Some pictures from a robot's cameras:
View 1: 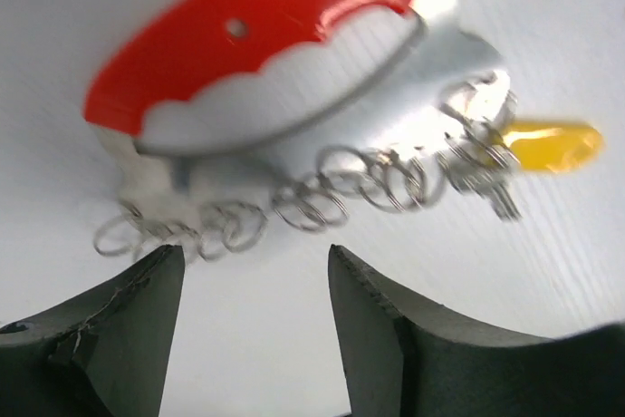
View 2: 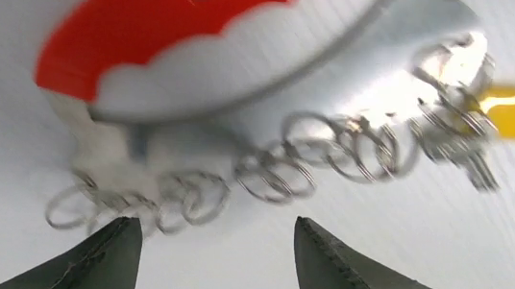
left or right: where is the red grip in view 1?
left

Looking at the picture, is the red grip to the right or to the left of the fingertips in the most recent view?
left

